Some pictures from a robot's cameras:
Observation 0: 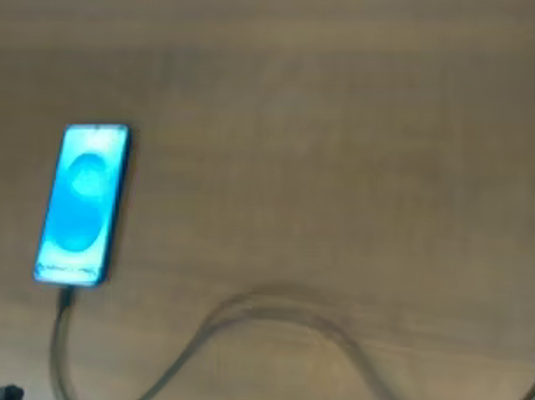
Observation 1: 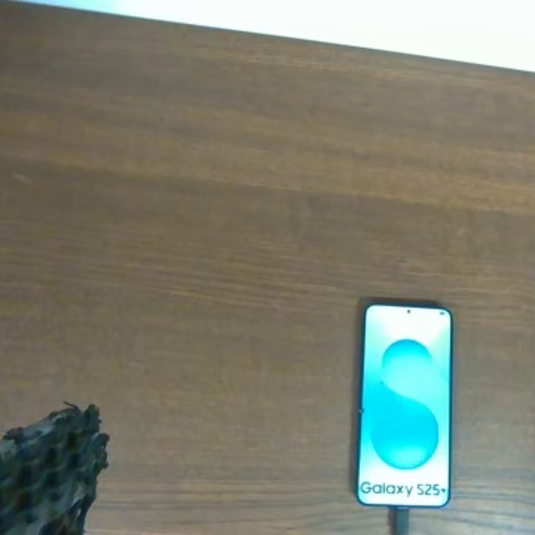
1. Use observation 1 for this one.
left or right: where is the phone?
Right
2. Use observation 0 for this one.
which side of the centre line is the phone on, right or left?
Left
